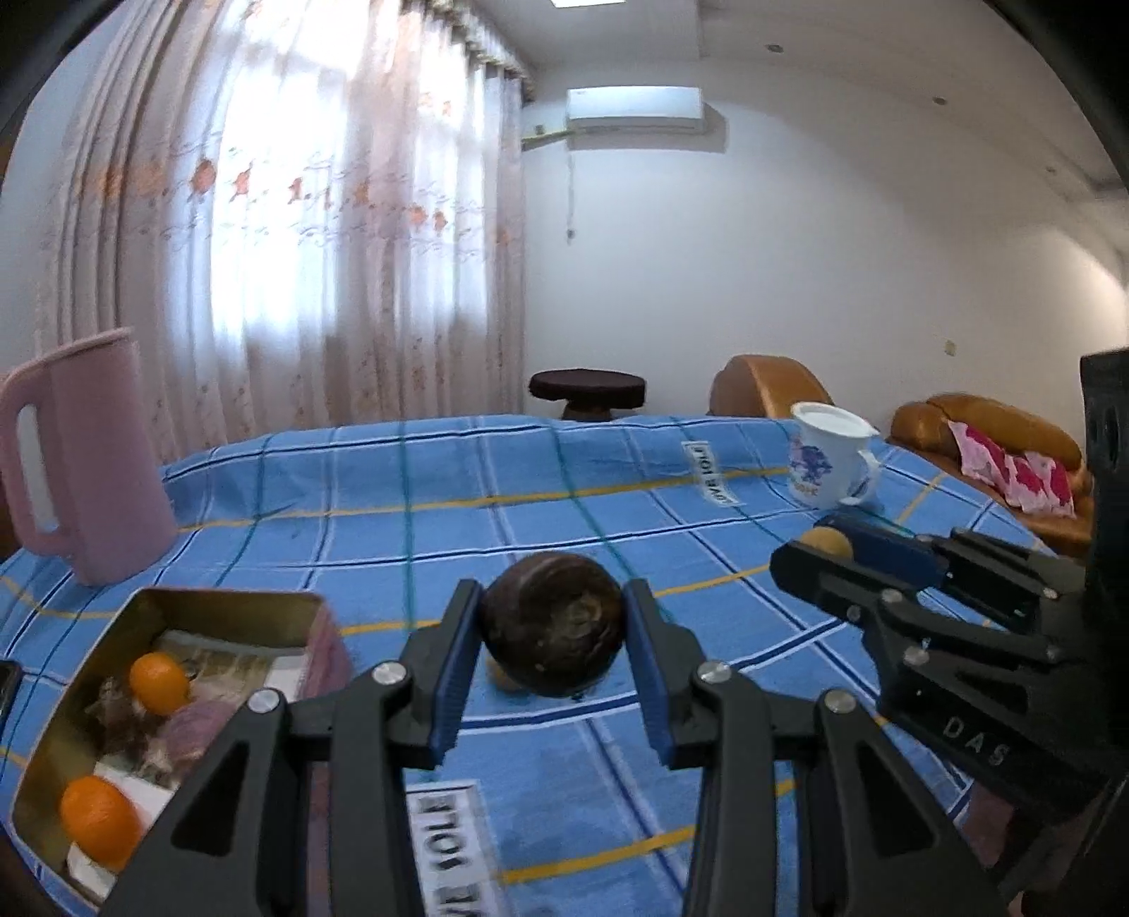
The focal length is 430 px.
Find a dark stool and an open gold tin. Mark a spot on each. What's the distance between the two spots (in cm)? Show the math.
Dark stool: pixel (586, 392), depth ≈ 203.7 cm
Open gold tin: pixel (212, 606), depth ≈ 18.7 cm
Difference in the image plane ≈ 62.3 cm
Depth difference = 203.7 - 18.7 = 185.0 cm
Total distance = √(difference in the image plane² + depth difference²) = √(62.3² + 185.0²) = 195.2 cm
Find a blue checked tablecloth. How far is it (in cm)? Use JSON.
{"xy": [438, 523], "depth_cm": 36.0}
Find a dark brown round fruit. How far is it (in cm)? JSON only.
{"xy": [554, 624], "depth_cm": 10.1}
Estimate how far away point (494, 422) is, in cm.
44.2
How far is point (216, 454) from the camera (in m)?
0.369
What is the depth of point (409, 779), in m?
0.146
